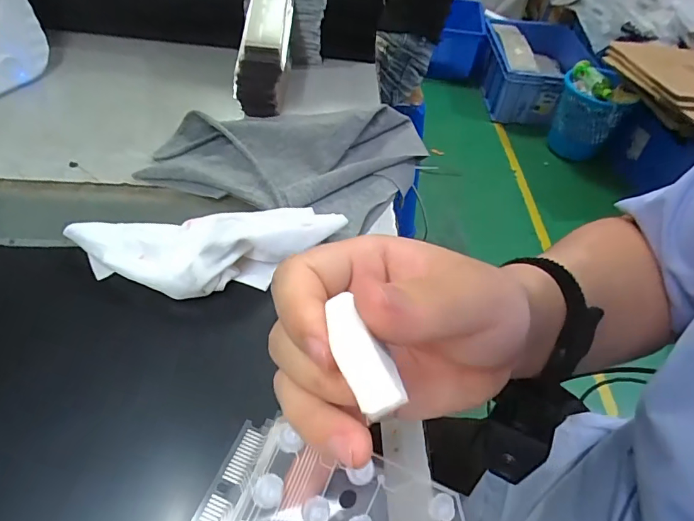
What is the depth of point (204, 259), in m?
0.260
